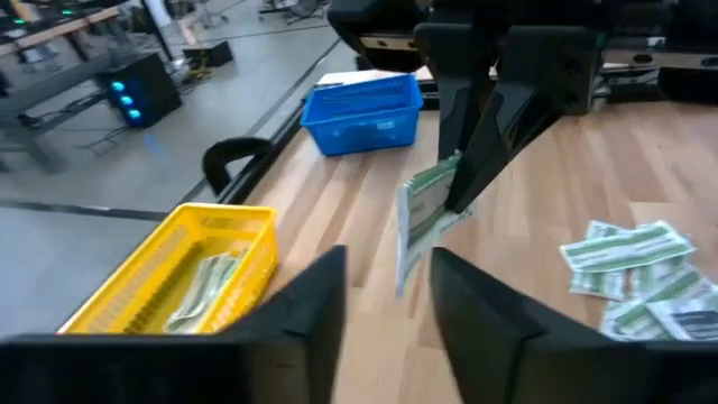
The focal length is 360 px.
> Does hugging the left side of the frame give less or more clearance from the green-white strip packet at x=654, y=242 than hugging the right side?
More
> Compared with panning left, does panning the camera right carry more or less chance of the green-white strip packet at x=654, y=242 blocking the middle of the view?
More
